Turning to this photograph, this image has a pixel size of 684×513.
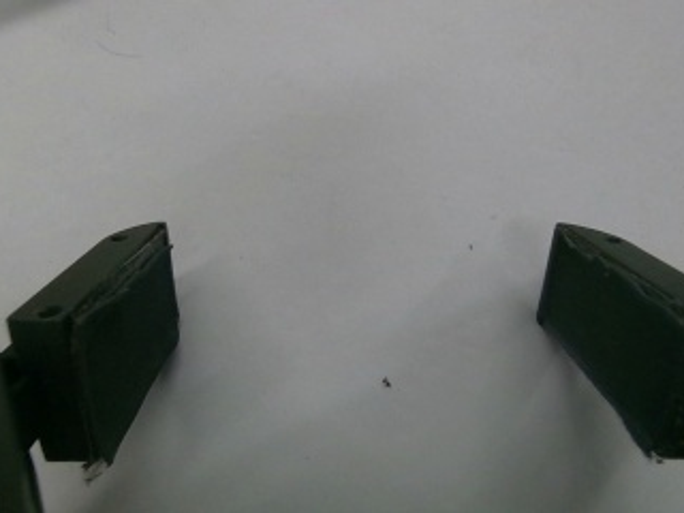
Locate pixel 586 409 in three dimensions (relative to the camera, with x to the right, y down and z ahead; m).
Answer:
(0.051, 0.032, 0.098)

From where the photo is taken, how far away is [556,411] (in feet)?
0.32

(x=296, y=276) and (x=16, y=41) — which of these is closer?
(x=296, y=276)

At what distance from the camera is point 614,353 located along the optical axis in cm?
7.4

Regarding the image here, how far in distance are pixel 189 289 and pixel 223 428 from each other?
0.03m

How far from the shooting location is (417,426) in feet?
0.31

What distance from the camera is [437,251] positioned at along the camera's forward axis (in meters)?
0.11

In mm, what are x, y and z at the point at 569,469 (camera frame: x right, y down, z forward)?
(45, 43, 93)

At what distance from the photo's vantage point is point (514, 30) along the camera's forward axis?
145 mm

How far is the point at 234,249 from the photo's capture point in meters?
0.11

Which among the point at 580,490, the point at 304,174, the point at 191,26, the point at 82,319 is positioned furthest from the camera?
the point at 191,26

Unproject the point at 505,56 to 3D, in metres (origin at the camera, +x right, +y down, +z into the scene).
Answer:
(0.049, -0.060, 0.140)

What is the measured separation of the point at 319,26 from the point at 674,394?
0.429 ft

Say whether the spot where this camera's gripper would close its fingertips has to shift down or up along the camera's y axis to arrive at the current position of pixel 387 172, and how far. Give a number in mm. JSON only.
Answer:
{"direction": "up", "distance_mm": 24}

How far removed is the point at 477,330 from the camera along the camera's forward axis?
104mm

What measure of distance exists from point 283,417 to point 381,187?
6.1cm

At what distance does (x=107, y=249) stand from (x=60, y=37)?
0.10 metres

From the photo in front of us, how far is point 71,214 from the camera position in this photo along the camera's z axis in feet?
0.37

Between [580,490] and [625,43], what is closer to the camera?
[580,490]

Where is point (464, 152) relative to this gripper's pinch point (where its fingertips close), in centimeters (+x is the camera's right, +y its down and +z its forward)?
(2.6, -3.0, 1.3)

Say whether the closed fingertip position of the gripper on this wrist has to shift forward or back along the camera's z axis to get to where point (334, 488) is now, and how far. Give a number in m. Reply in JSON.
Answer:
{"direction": "back", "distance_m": 0.022}

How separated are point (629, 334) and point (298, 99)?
9.9cm

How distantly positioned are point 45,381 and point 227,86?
0.10 m

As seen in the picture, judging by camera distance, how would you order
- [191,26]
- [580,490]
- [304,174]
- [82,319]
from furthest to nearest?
[191,26]
[304,174]
[580,490]
[82,319]

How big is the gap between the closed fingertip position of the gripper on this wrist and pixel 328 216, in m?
0.02

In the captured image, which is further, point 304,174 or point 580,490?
point 304,174

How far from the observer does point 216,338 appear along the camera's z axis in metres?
0.10
